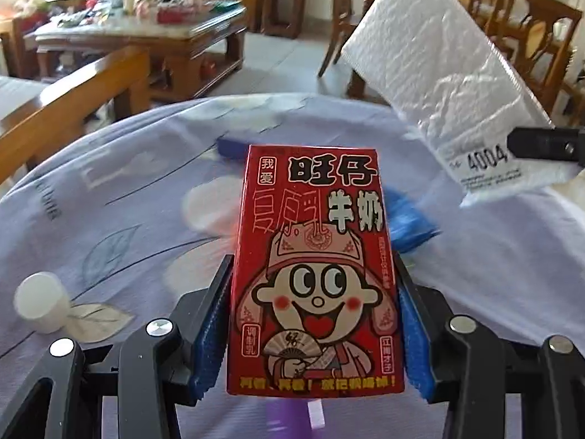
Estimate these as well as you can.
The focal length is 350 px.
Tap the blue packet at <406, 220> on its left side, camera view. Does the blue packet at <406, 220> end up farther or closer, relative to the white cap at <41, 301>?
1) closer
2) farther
2)
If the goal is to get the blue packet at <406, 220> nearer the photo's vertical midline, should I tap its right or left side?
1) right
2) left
1)
